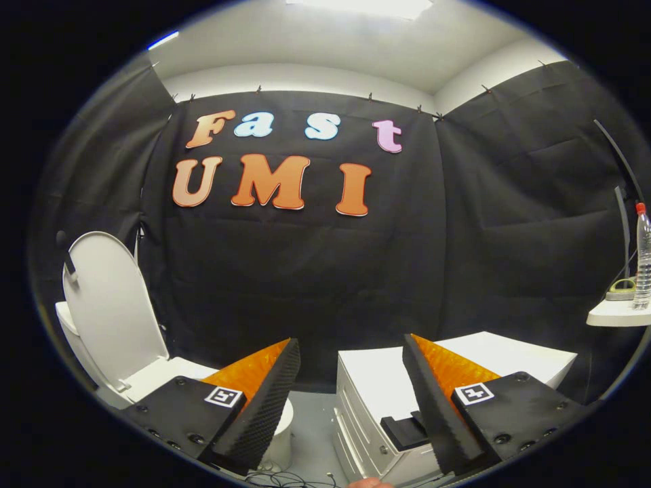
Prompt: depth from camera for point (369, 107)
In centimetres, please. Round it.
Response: Approximately 113 centimetres.

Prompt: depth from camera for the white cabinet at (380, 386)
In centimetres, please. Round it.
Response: Approximately 37 centimetres.

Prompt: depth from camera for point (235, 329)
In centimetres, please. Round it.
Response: Approximately 113 centimetres.

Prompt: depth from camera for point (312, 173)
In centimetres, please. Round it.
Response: Approximately 112 centimetres.

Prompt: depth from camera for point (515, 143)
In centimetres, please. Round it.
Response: Approximately 59 centimetres.

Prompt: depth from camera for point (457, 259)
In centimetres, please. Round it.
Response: Approximately 103 centimetres.

